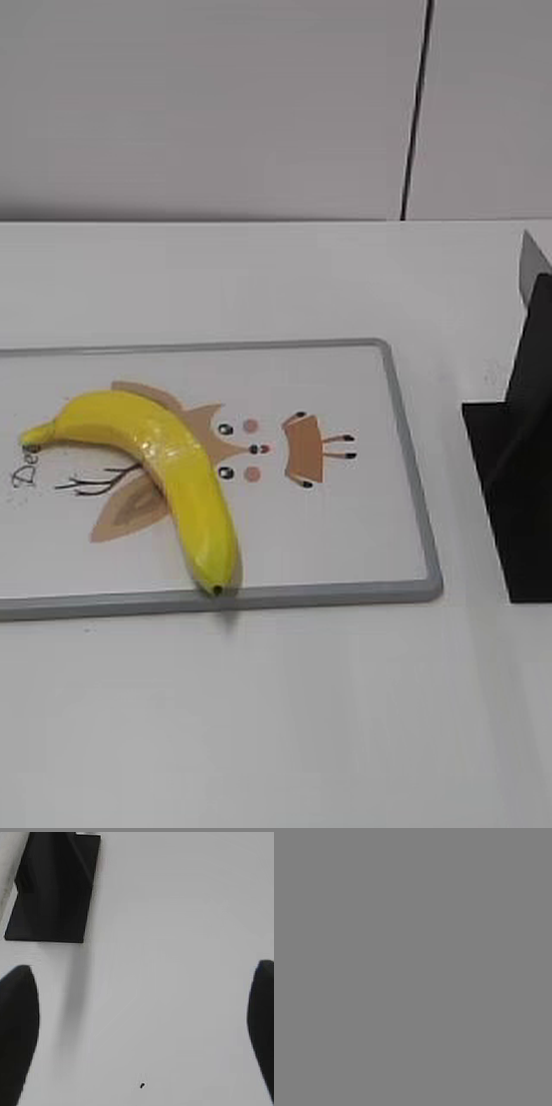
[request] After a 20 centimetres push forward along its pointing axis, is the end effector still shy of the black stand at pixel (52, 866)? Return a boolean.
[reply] True
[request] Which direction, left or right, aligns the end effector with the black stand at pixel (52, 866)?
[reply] left
